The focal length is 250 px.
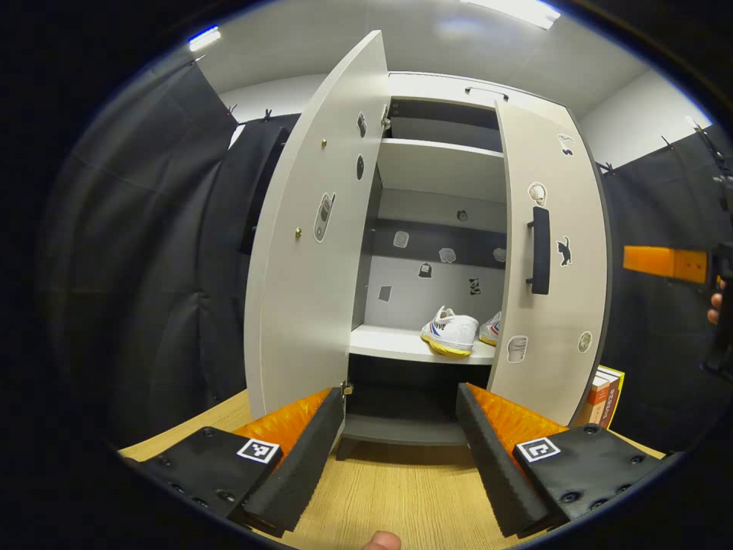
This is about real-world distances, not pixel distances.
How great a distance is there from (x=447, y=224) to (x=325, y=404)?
62.5cm

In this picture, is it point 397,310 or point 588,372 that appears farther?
point 397,310

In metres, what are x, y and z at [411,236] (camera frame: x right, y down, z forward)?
(0.122, -0.121, 0.657)

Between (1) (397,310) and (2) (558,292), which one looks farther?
(1) (397,310)

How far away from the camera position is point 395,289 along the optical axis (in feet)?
2.16

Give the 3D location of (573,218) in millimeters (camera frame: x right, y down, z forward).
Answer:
(381, -123, 324)

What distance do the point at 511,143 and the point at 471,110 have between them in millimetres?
174

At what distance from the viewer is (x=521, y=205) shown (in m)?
0.34

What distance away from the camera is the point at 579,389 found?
283 mm

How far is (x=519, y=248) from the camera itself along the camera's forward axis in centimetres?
33.5

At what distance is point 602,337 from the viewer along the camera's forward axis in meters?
0.28

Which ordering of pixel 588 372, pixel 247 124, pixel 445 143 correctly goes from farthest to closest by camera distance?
pixel 247 124
pixel 445 143
pixel 588 372

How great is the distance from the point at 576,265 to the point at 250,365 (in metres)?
0.50

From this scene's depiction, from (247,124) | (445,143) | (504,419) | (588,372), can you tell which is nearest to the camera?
(504,419)

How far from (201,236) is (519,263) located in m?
1.03

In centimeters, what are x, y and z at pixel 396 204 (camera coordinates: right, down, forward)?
(8.2, -22.9, 66.7)

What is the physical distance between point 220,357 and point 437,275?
3.000 ft

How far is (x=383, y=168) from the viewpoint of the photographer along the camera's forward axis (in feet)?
1.89

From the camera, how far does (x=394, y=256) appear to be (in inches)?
26.12

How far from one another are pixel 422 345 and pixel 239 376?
0.86 m

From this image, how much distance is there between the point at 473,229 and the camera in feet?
2.06

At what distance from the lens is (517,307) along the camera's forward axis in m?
0.33

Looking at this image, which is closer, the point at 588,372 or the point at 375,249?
the point at 588,372
